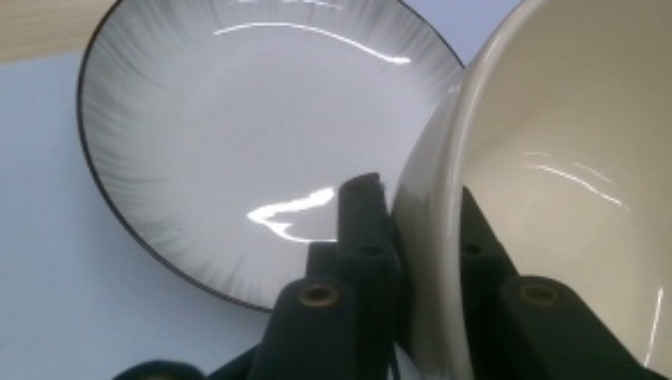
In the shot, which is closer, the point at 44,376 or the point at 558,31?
the point at 558,31

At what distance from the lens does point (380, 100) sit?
255mm

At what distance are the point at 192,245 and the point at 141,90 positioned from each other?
7.3 centimetres

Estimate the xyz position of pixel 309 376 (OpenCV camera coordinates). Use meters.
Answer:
(-0.003, 0.020, 0.054)

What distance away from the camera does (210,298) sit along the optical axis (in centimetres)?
19.7

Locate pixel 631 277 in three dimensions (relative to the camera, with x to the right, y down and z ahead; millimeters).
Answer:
(81, 24, 133)

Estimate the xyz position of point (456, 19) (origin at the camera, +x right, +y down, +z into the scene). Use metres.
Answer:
(0.076, -0.107, 0.311)

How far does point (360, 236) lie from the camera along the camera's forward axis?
0.262 feet

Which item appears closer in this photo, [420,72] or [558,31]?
[558,31]

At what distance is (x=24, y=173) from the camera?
196 mm

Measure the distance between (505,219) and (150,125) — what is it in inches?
5.79

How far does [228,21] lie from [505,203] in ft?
0.542

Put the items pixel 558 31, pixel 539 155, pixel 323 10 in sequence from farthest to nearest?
pixel 323 10 → pixel 539 155 → pixel 558 31

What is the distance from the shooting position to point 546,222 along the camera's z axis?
0.138 m

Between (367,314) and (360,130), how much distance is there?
17.8cm

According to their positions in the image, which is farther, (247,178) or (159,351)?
(247,178)

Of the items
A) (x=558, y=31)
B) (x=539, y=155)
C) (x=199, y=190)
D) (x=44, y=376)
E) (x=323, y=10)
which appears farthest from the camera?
(x=323, y=10)

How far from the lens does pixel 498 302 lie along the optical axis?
0.065 meters

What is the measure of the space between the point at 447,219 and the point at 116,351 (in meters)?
0.155

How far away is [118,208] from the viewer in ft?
0.553

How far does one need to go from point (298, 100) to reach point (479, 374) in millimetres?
189

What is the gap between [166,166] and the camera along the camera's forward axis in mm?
205

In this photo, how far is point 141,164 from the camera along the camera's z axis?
0.198 m
